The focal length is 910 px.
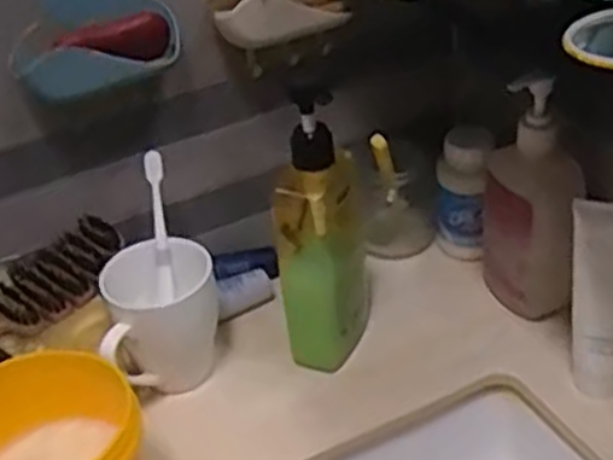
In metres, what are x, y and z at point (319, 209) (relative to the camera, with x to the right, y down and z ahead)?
(0.009, -0.015, 0.668)

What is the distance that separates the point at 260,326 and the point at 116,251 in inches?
5.51

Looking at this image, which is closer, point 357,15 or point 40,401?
point 40,401

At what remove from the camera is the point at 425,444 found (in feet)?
2.282

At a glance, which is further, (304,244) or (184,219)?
(184,219)

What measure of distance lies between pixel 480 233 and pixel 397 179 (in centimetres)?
8.7

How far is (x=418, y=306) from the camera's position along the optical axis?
0.769 meters

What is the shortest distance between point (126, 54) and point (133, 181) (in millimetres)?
125

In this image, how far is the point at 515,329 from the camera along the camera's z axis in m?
0.703

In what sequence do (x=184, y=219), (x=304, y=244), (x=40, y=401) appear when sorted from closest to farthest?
(x=40, y=401)
(x=304, y=244)
(x=184, y=219)

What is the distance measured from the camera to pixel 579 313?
0.646m

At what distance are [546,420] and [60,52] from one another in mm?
445

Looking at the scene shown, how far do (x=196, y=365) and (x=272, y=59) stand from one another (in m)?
0.250

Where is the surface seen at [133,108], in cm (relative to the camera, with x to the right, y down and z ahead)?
(-13.3, -9.4, 70.2)

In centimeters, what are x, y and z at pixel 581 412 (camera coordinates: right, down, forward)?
(20.2, 13.4, 66.7)

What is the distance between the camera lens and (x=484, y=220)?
0.767 meters

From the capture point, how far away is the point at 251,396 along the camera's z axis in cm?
71.5

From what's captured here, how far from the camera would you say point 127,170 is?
2.426ft

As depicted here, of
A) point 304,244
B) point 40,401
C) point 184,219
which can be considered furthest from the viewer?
point 184,219

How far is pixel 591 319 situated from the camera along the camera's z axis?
64.2 centimetres

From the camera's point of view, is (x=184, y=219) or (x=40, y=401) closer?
(x=40, y=401)

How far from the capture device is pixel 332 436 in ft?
2.183
